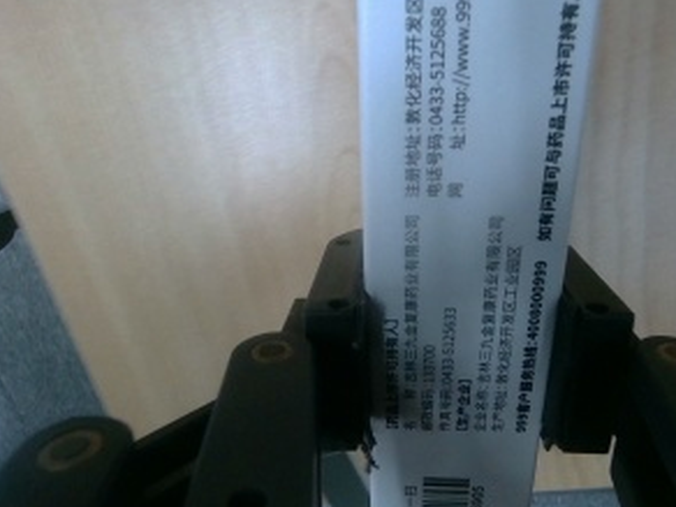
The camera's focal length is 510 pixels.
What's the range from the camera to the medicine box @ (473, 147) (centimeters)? Approx. 6.9cm
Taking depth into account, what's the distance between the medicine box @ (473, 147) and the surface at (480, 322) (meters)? Approx. 0.028m
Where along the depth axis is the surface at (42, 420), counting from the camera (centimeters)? Approx. 109.0cm
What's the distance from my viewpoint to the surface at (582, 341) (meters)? Approx. 0.073m
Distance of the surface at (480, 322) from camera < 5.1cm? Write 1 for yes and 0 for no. 0
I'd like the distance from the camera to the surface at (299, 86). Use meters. Approx. 0.165m
